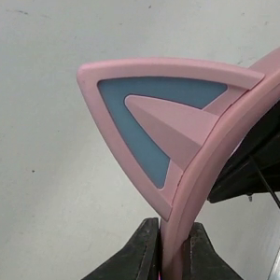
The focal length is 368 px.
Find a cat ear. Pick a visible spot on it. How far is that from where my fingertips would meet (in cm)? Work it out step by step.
Where the fingertips would meet: pixel (175, 230), depth ≈ 14.9 cm
Cat ear: pixel (163, 116), depth ≈ 10.7 cm
Ahead = object depth - fingertip depth = 10.7 - 14.9 = -4.2 cm
Right of the fingertips ≈ -0.2 cm
Down from the fingertips ≈ -3.8 cm
Distance = √(ahead² + right² + down²) = √((-4.2)² + (-0.2)² + (-3.8)²) = 5.7 cm
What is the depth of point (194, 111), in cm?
10.7
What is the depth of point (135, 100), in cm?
10.6
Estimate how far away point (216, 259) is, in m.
0.10
